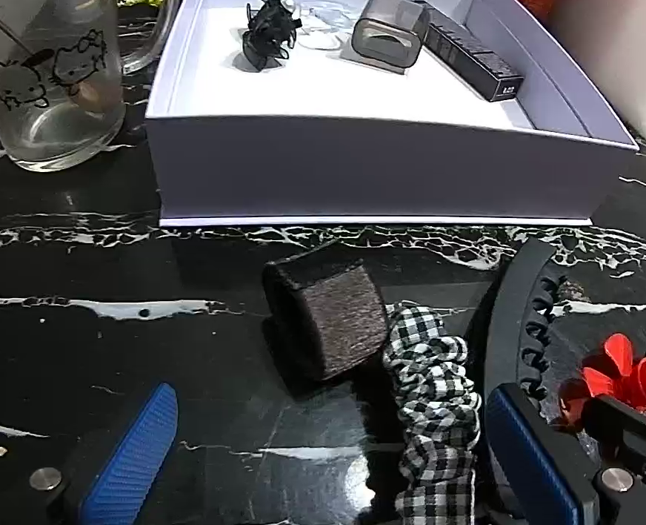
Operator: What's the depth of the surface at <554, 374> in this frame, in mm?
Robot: 172 mm, roughly.
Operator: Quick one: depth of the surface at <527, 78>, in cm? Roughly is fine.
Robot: Approximately 27 cm.
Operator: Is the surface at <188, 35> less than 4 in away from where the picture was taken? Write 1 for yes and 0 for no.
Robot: 0
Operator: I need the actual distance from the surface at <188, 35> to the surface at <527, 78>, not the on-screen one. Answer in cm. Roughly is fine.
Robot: roughly 22 cm
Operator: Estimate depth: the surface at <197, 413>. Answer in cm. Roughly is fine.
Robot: Estimated at 15 cm.
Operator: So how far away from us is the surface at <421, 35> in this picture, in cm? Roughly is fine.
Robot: I'd say 26 cm.
